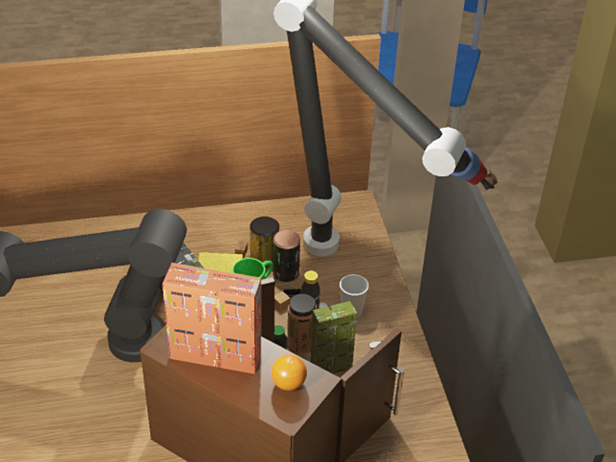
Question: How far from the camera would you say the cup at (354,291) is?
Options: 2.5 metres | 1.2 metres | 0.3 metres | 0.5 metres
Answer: 2.5 metres

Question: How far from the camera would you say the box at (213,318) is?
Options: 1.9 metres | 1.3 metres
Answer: 1.9 metres

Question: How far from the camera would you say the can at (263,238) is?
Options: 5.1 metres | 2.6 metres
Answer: 2.6 metres

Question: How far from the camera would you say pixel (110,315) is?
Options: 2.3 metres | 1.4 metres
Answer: 2.3 metres

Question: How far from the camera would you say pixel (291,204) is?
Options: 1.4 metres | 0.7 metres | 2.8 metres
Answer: 2.8 metres

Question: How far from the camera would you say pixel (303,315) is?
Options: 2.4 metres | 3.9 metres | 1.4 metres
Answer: 2.4 metres

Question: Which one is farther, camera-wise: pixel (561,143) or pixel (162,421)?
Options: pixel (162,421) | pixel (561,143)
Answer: pixel (561,143)

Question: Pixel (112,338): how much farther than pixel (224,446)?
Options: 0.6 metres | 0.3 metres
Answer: 0.3 metres

